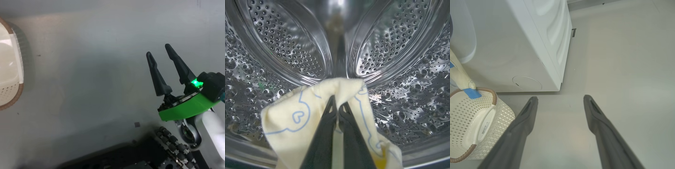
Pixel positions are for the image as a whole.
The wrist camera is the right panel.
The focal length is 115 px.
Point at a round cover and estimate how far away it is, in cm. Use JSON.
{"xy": [527, 82], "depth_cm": 42.3}
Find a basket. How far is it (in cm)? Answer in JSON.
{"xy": [458, 110], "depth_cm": 48.8}
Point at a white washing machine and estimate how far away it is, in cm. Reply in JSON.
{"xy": [510, 47], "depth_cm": 28.4}
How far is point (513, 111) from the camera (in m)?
0.490
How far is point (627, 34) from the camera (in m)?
0.556
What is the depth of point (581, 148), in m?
0.342
